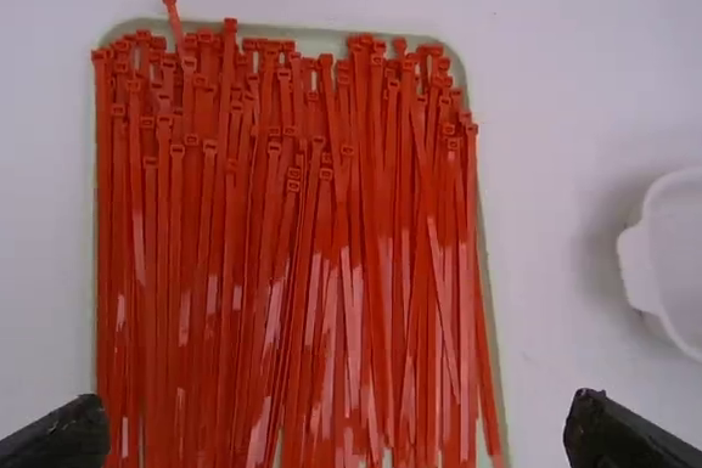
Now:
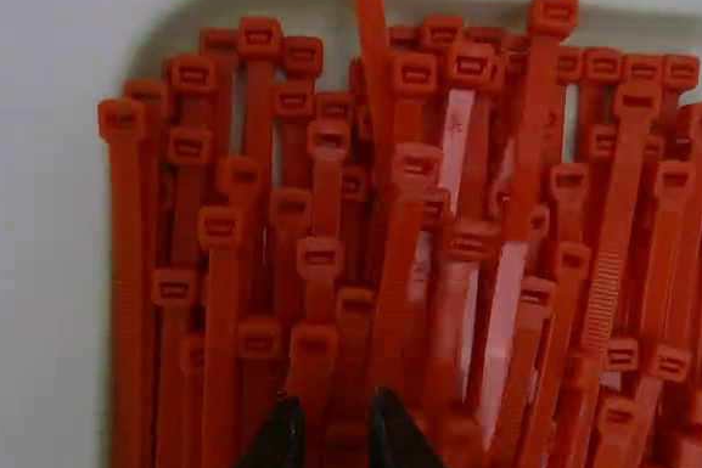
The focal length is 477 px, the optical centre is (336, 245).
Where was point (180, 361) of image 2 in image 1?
[120, 132]
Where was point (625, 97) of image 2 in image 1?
[267, 52]
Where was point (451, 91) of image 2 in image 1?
[205, 48]
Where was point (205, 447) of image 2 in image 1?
[130, 155]
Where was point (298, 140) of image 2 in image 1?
[158, 66]
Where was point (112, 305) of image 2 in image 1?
[95, 118]
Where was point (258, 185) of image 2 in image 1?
[145, 78]
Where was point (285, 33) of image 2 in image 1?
[152, 35]
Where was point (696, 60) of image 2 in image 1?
[294, 41]
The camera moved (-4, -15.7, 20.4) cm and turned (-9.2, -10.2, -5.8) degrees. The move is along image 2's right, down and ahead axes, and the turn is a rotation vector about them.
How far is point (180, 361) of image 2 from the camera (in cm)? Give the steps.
In image 1: (120, 132)
Lens distortion: small
Corrected for the turn = (120, 132) rotated by (9.2, 10.2, 5.8) degrees = (223, 39)
Parallax in y = 39 - 361 = -322 px
Pixels from centre = 39 - 245 = -206 px
Depth = (focal length · move down - pixels from centre · move ahead) / parallax = (477 · (-15.7) - (-206) · 20.4) / (-322) = (-7488.9 - (-4202.4)) / (-322) = -3286.5 / (-322) = 10.2 cm
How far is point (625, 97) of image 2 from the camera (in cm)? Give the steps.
In image 1: (267, 52)
Lens distortion: small
Corrected for the turn = (267, 52) rotated by (9.2, 10.2, 5.8) degrees = (376, -45)
Parallax in x = 376 - 625 = -249 px
Pixels from centre = 376 - 336 = 40 px
Depth = (focal length · move right - pixels from centre · move ahead) / parallax = (477 · (-4) - 40 · 20.4) / (-249) = (-1908 - 816) / (-249) = -2724 / (-249) = 10.9 cm
